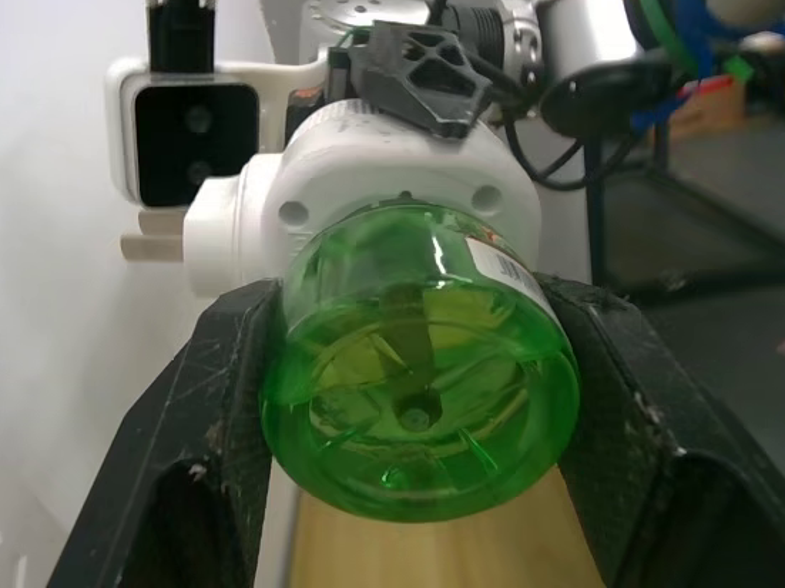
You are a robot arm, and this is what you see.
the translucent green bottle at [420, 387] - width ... 4.0 cm
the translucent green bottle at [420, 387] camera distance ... 7.6 cm
